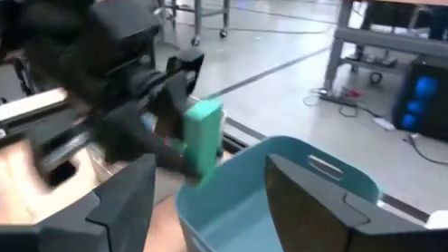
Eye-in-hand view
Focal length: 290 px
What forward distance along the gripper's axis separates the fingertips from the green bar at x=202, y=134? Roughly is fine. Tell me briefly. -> Approx. 9 centimeters.
